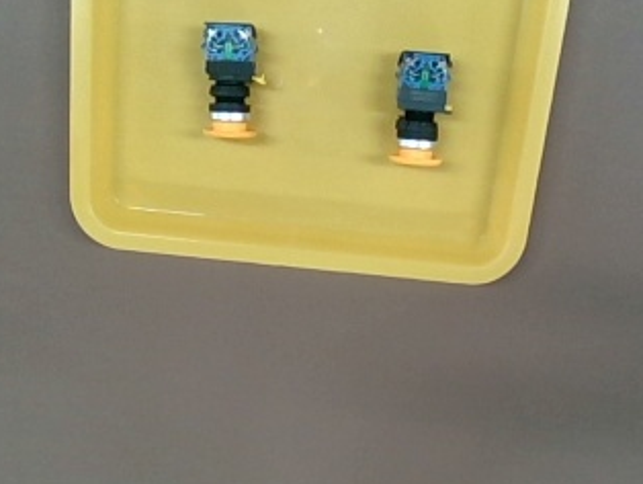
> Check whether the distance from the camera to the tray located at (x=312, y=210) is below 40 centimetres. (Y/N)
N
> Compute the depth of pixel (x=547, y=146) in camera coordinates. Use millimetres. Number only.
587
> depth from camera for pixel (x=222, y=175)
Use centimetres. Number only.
59.9
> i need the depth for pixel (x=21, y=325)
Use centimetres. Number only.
63.4
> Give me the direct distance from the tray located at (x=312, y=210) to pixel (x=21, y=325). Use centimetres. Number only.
25.1
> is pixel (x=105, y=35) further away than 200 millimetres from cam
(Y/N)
Y
